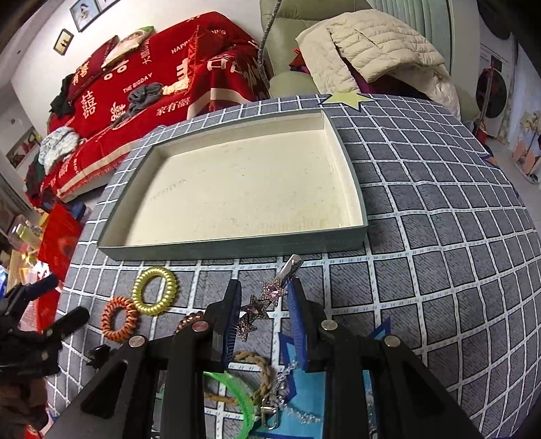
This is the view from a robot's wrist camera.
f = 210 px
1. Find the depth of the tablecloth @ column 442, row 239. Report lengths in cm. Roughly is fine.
Roughly 16 centimeters.
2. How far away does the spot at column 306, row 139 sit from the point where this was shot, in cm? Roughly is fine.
Somewhere near 29 centimeters.
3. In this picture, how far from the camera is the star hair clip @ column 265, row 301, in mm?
122 millimeters or so.
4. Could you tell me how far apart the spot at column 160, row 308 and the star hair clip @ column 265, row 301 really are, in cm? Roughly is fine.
~12 centimeters
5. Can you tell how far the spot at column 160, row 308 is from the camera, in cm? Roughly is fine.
About 17 centimeters from the camera.
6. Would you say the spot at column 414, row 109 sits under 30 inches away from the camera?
Yes.
